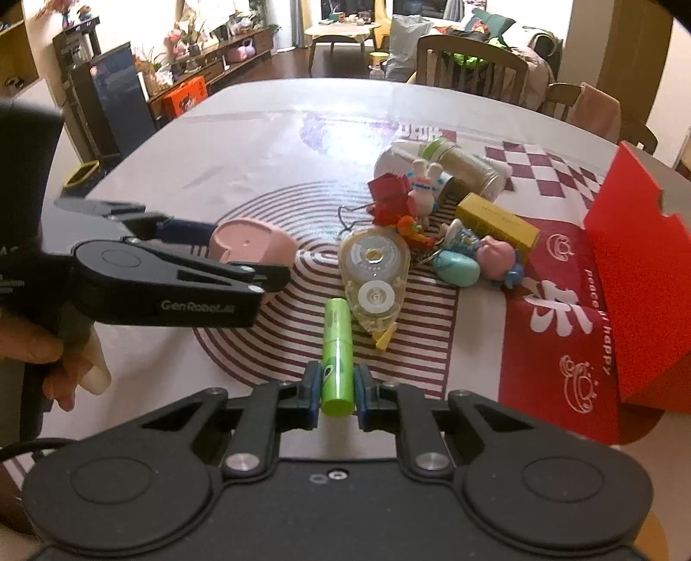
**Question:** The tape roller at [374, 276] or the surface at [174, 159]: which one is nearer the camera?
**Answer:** The tape roller at [374, 276].

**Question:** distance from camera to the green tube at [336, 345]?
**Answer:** 138 mm.

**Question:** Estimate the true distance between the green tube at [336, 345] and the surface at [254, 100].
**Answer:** 522 mm.

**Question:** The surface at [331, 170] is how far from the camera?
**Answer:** 326 mm.

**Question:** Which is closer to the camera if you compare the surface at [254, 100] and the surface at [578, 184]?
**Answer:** The surface at [578, 184].

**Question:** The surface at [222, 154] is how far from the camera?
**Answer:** 364 mm.

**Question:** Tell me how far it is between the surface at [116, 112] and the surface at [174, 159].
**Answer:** 1995 mm.

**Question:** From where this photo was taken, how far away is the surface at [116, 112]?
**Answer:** 1508 mm.

